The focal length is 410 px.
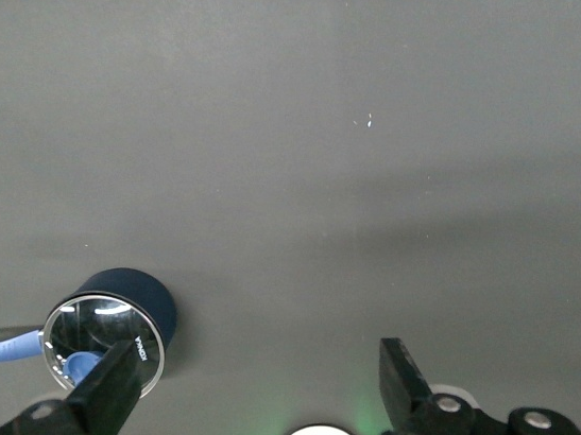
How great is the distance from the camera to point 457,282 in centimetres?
61.4

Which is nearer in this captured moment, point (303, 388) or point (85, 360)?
point (85, 360)

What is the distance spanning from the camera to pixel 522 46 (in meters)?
0.510

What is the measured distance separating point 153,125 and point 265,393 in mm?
462

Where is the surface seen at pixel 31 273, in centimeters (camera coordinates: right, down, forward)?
(-40.1, 8.6, 63.0)

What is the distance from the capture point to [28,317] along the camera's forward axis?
0.656 m

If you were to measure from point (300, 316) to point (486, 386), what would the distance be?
1.080ft

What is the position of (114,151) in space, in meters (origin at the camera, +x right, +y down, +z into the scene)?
(-0.245, -0.092, 0.566)

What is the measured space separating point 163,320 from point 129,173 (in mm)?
218

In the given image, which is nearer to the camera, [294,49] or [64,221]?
[294,49]

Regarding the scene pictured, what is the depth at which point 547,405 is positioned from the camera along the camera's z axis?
0.677 meters

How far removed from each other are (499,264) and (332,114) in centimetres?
33.0

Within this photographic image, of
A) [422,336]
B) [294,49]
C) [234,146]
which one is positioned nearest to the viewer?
[294,49]

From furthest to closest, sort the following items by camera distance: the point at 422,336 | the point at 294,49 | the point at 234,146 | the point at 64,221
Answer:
the point at 422,336 → the point at 64,221 → the point at 234,146 → the point at 294,49

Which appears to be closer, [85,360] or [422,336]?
[85,360]

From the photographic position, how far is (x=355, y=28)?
51.0 centimetres

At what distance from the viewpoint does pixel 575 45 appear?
0.508 metres

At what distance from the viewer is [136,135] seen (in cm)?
55.8

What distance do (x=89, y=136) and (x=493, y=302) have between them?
634 millimetres

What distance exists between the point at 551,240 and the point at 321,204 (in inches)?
13.22

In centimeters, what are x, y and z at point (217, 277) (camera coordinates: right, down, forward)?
(-11.1, 9.1, 62.4)

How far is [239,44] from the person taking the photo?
519 millimetres

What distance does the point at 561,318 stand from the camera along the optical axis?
62.8 cm
